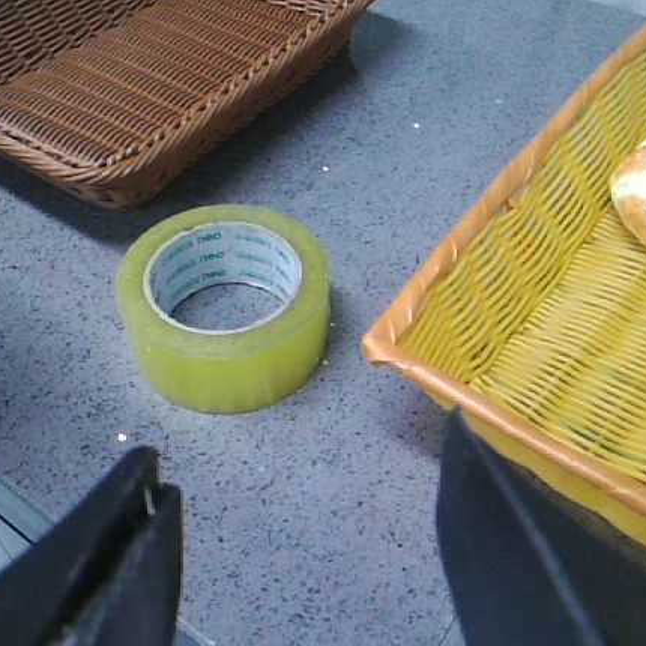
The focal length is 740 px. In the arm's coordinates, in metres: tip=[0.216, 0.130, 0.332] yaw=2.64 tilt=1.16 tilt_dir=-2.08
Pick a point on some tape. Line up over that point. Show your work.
Tape: at (239, 368)
Going straight down, the gripper lands: below the image
Gap right in the image ≈ -0.030 m
Gap up in the image ≈ 0.166 m
Image right, in the arm's axes = (cos(yaw), sin(yaw)) = (cos(2.64), sin(2.64)) = (-0.877, 0.481)
Image up, in the arm's axes = (-sin(yaw), cos(yaw)) = (-0.481, -0.877)
Move = gap right × image right + gap up × image up = -0.030 × (-0.877, 0.481) + 0.166 × (-0.481, -0.877) = (-0.054, -0.160) m
New position = tip + move = (0.216, 0.130) + (-0.054, -0.160) = (0.162, -0.030) m
Distance to move = √((-0.054)² + (-0.160)²) = 0.169 m
Lined up before the move (within 0.02 m)? 0.169 ≥ 0.02, so no
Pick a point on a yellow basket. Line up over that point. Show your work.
Yellow basket: at (597, 355)
Going straight down, the gripper lands: below the image
Gap right in the image ≈ 0.153 m
Gap up in the image ≈ 0.192 m
Image right, in the arm's axes = (cos(yaw), sin(yaw)) = (cos(2.64), sin(2.64)) = (-0.877, 0.481)
Image up, in the arm's axes = (-sin(yaw), cos(yaw)) = (-0.481, -0.877)
Move = gap right × image right + gap up × image up = 0.153 × (-0.877, 0.481) + 0.192 × (-0.481, -0.877) = (-0.227, -0.095) m
New position = tip + move = (0.216, 0.130) + (-0.227, -0.095) = (-0.011, 0.035) m
Distance to move = √((-0.227)² + (-0.095)²) = 0.246 m
Lined up before the move (within 0.02 m)? 0.246 ≥ 0.02, so no
